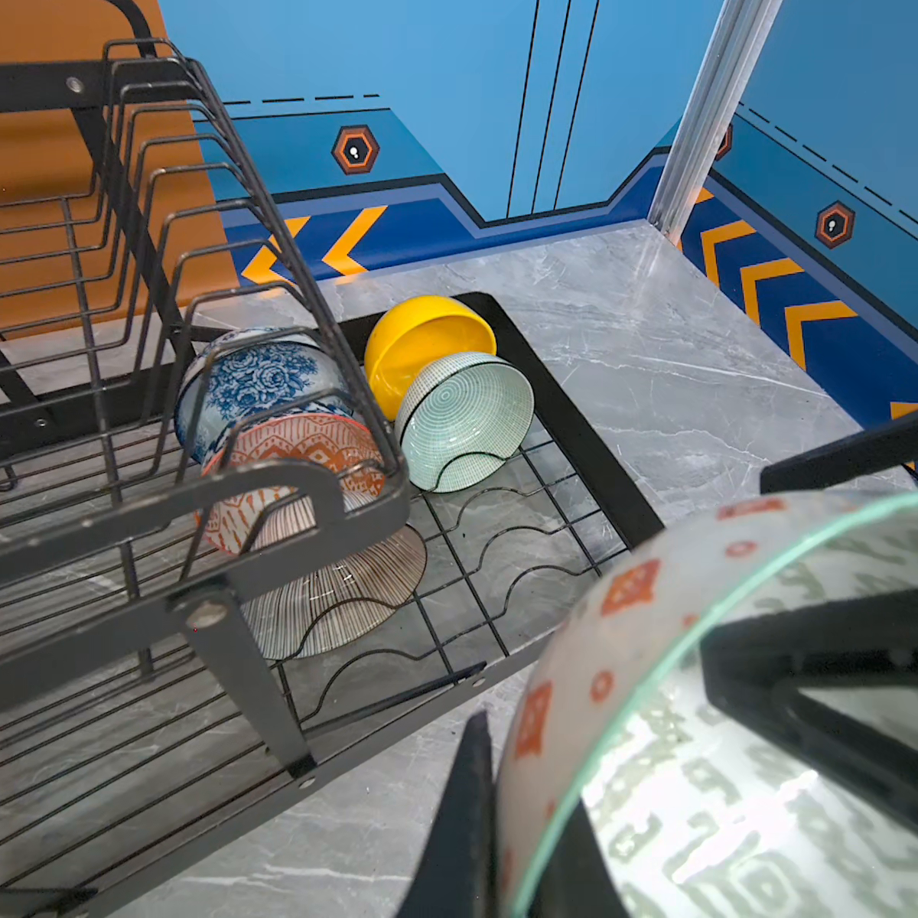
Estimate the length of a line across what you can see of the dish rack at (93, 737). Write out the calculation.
Real size: about 33.6 cm
Edge pixels: (227, 118), (227, 840)
Apparent size = 840 - 118 = 722 px
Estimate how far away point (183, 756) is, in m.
0.300
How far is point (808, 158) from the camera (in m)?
0.596
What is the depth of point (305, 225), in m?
0.535
